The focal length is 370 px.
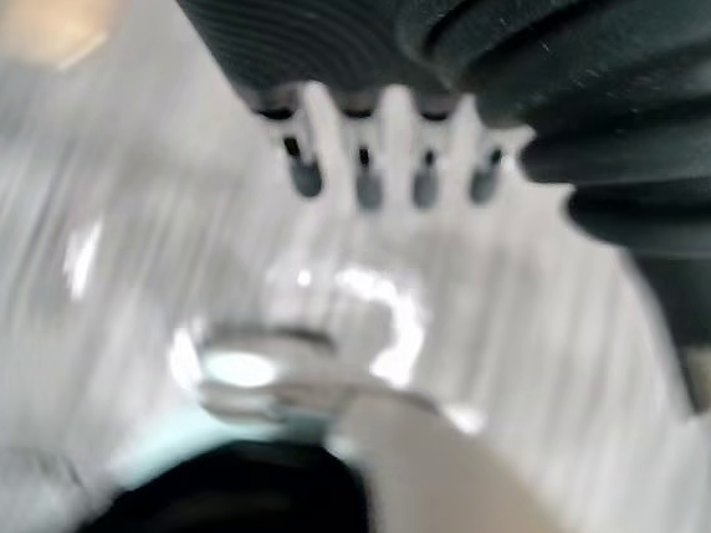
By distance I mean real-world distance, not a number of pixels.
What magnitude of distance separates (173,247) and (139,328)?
0.116 metres

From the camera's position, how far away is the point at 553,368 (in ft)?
2.013

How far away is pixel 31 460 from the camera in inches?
19.50

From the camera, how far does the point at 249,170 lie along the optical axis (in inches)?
21.96

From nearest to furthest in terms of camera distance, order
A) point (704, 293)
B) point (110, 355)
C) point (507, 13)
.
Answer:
point (507, 13) → point (704, 293) → point (110, 355)

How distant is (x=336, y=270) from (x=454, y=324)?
0.208 m

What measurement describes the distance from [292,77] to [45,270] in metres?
0.577

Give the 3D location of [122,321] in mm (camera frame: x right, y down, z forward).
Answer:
(-307, 73, 519)

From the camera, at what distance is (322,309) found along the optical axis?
1.833 feet

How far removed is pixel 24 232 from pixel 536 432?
0.797 meters

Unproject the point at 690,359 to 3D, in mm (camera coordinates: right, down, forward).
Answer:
(83, 23, 87)

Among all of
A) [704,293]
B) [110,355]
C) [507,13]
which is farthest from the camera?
[110,355]

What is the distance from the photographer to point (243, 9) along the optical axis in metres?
0.063

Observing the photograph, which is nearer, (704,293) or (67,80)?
(704,293)

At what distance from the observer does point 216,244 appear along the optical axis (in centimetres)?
54.3

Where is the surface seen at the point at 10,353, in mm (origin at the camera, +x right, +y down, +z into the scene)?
(-434, 111, 501)

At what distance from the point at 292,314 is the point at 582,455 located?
1.787 ft

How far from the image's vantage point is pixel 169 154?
54.5 cm

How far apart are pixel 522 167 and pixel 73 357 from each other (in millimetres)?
608

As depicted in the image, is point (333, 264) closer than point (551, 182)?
No

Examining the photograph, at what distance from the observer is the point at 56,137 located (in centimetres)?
53.1

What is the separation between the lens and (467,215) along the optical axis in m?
0.610

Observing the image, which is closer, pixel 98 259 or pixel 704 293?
pixel 704 293
